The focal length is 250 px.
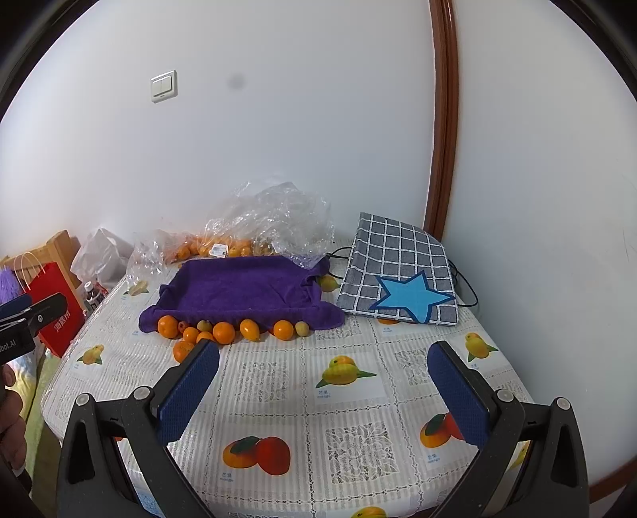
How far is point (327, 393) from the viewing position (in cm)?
30.5

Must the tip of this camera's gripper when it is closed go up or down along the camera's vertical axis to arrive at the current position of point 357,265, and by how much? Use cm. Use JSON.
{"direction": "up", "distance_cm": 4.6}

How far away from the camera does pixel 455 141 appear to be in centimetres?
55.2

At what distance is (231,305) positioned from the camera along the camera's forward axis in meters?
0.467

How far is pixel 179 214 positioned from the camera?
680 millimetres

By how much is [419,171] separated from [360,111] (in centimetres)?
25.6

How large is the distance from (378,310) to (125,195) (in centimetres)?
86.6

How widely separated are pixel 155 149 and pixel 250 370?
2.261ft

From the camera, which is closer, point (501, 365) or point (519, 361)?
point (501, 365)

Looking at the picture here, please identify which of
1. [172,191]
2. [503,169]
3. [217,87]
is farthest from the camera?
[172,191]

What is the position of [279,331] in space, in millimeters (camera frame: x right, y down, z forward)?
(-71, 100, 390)

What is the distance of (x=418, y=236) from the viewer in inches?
23.75

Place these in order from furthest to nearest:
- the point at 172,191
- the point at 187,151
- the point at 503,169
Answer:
1. the point at 172,191
2. the point at 187,151
3. the point at 503,169

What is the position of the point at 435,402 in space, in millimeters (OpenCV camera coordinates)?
(156, 183, 279)

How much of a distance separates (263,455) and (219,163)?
691mm

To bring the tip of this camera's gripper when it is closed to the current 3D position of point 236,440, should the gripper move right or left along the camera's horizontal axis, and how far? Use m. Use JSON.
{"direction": "left", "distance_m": 0.109}

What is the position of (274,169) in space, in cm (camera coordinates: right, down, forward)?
(-13.5, -28.4, 64.2)

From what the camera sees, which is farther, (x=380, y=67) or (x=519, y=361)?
(x=380, y=67)

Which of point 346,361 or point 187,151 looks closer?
point 346,361

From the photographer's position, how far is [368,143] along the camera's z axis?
0.617 m

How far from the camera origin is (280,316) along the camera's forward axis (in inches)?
16.12

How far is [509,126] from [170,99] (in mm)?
868

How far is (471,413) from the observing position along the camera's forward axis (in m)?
0.062

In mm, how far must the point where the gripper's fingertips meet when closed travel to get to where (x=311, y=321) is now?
288

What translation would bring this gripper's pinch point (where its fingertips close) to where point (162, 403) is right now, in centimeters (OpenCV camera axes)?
(-5.4, 0.7, -7.0)

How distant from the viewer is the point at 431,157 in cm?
64.0

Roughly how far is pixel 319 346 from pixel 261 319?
110mm
